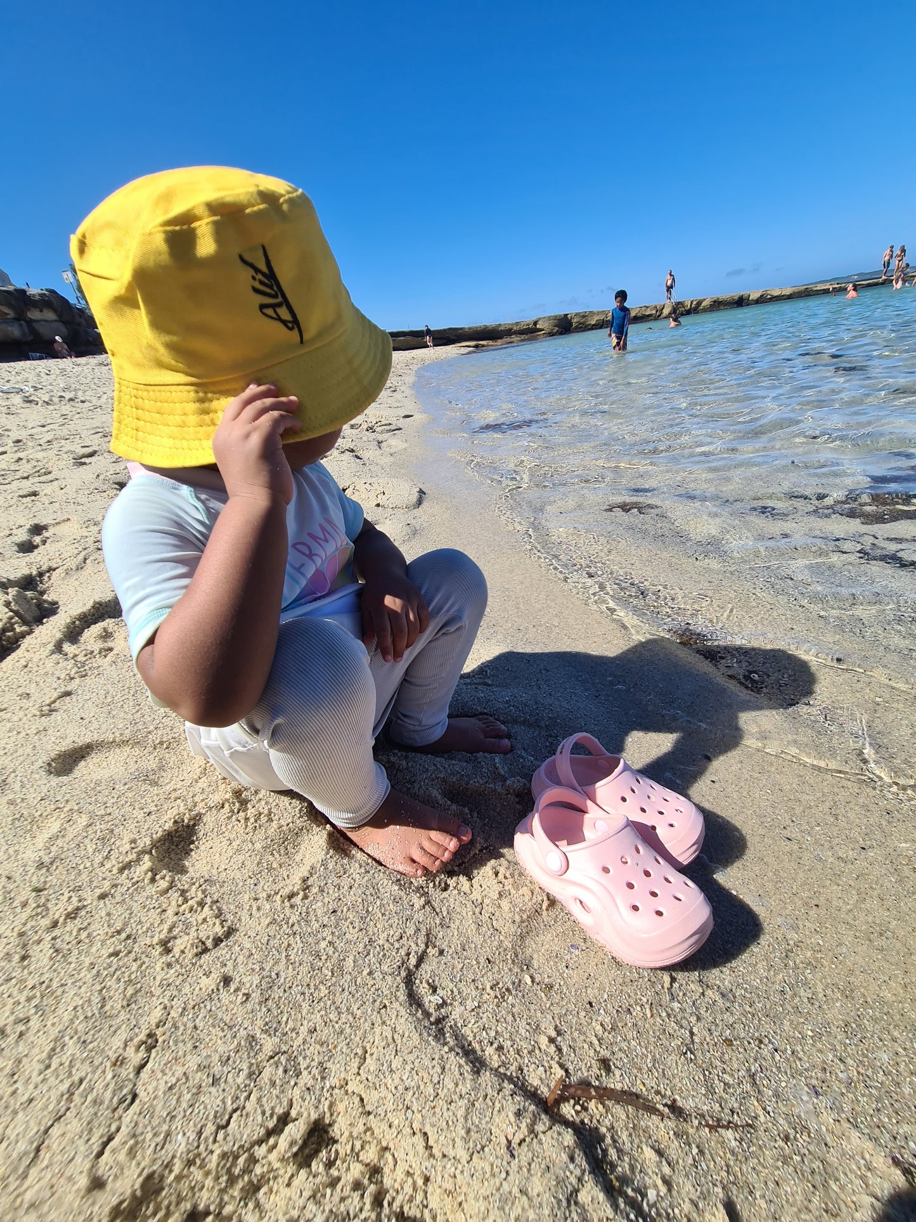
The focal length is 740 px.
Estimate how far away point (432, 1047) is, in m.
0.44
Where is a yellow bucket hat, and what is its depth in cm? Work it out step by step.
Position in the image: (221, 311)
Endpoints: (89, 215), (361, 411)
Size in the image = sqrt((361 - 89)^2 + (411 - 215)^2) = 335 px
Actual size: about 21.5 cm
Depth = focal length * actual size / size in the image = 740 * 21.5 / 335 = 47.5 cm
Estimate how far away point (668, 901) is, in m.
0.50
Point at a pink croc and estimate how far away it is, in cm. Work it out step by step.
Position in the image: (611, 881)
Endpoints: (532, 813), (696, 950)
Size in the image = sqrt((696 - 532)^2 + (950 - 813)^2) = 214 px
Actual size: about 15.0 cm
Depth = focal length * actual size / size in the image = 740 * 15.0 / 214 = 51.9 cm
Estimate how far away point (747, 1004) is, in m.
0.47
